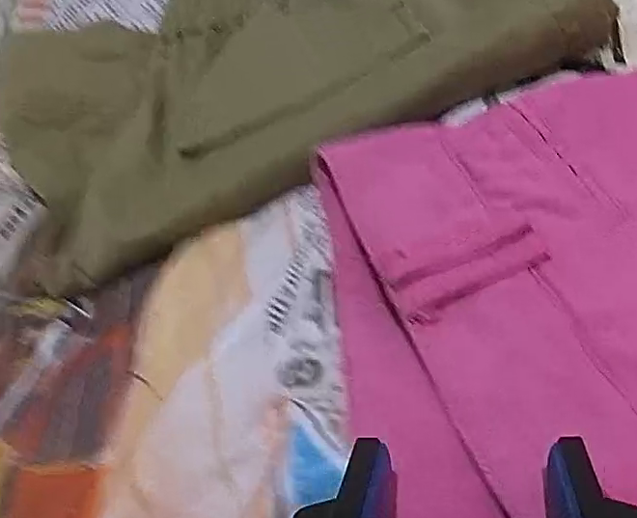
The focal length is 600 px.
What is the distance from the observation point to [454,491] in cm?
13.0

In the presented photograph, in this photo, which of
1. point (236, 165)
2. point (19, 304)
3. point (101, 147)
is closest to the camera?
point (236, 165)

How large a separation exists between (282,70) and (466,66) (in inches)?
3.42

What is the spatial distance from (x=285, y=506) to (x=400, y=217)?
0.090 meters

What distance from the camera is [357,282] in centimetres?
17.5

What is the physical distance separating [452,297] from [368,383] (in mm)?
33

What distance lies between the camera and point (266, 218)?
0.758 feet

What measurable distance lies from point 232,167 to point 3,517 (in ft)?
0.553

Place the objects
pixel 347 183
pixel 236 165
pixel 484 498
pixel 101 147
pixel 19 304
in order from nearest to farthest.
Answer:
pixel 484 498 → pixel 347 183 → pixel 236 165 → pixel 19 304 → pixel 101 147

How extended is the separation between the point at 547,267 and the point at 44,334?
0.220 metres

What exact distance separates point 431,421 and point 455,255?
4.9 centimetres

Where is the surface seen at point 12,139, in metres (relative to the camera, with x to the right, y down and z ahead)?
(-0.175, -0.068, 0.297)

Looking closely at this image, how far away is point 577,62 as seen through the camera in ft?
0.732

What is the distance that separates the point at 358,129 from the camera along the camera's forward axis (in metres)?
0.221

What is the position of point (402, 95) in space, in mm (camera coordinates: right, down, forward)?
(30, -62, 217)

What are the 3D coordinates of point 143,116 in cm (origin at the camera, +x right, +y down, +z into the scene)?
(-9.2, -7.2, 29.0)

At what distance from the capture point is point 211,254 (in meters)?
0.234

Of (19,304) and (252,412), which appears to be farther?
(19,304)

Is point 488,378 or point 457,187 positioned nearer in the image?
point 488,378

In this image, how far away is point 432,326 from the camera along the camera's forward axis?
157 millimetres

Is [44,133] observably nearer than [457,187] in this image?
No

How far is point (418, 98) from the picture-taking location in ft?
0.708

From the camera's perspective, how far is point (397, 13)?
254 millimetres
